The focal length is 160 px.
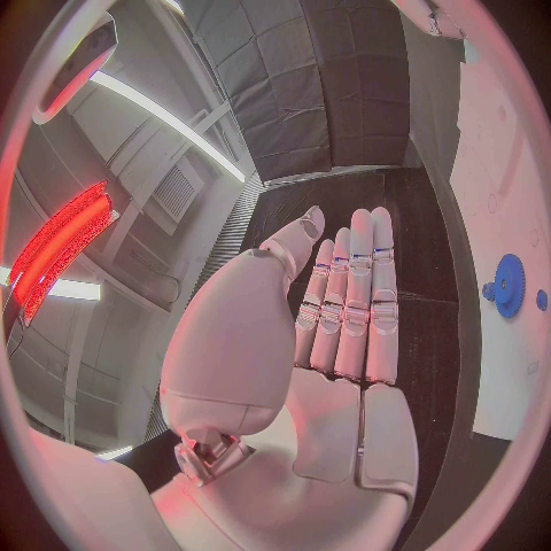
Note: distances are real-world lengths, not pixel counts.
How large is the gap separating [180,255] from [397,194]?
220.3 cm

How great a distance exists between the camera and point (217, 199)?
76.95 inches

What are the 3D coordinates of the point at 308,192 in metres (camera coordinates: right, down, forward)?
(0.232, -0.528, 1.130)

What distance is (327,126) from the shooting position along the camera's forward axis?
89.2 centimetres

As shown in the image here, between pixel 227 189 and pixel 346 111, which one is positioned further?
pixel 227 189

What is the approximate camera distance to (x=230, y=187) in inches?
79.01

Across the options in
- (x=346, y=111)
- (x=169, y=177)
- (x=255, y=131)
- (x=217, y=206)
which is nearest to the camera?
(x=346, y=111)

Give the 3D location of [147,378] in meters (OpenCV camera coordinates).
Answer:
(-1.538, 0.953, 1.295)

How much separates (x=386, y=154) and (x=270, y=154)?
0.942 meters

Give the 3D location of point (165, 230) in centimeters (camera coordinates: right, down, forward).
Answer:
(-136.9, -45.8, 157.3)

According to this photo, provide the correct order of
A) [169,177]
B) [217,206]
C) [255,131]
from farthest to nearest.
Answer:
[217,206] → [169,177] → [255,131]

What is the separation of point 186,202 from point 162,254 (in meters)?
0.605

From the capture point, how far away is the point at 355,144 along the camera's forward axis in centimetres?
93.7

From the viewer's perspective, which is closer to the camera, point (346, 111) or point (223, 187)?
point (346, 111)

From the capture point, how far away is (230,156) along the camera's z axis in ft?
6.983

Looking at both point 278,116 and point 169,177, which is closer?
point 278,116

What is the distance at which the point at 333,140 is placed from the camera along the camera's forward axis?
3.200ft

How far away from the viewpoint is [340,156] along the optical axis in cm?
105.6

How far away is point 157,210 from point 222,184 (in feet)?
3.085

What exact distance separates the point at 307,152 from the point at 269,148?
0.311m

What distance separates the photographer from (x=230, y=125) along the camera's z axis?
80.96 inches

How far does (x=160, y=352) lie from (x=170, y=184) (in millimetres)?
1616

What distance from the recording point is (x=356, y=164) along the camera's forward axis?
1.056 m
